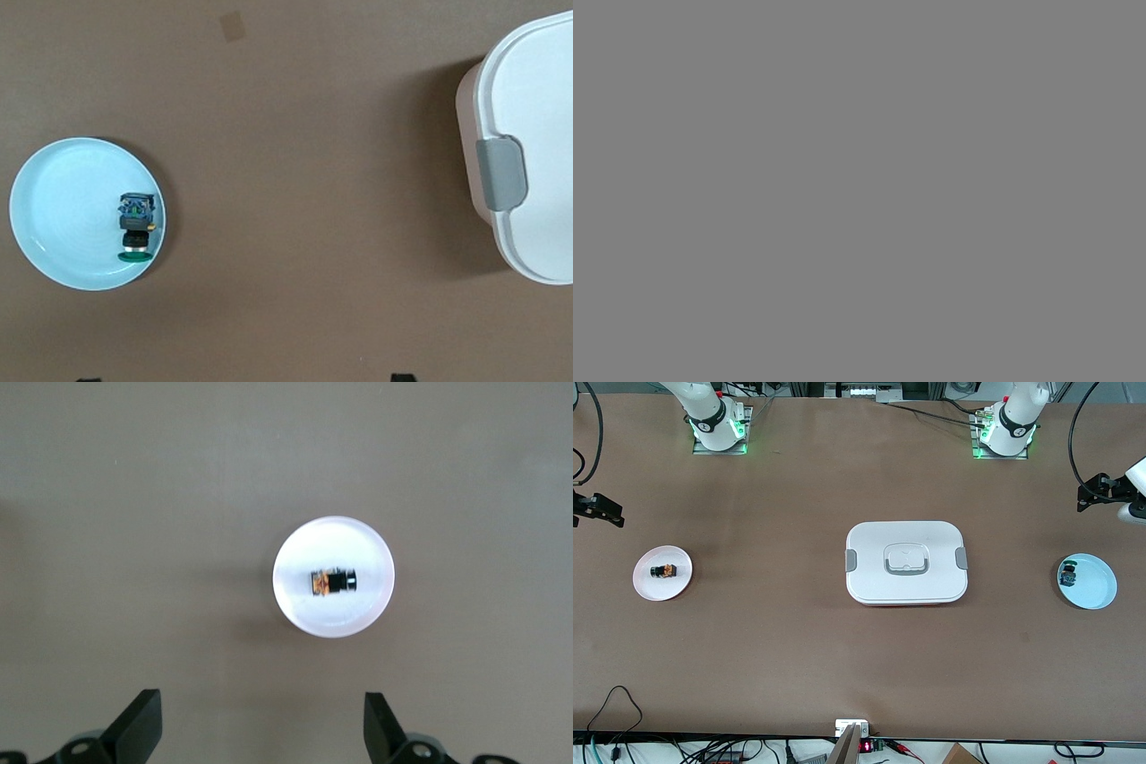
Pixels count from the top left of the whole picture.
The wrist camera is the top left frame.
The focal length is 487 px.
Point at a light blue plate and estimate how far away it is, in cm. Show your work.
Location: (64, 209)
Edges: (9, 214), (165, 214)
Span in pixels = 165 - 9 = 156 px
Physical span ~ 18.2 cm
Depth = focal length * physical span / span in pixels = 487 * 18.2 / 156 = 56.8 cm
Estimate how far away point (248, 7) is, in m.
0.538
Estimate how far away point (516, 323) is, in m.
0.606
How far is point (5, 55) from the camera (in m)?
0.549
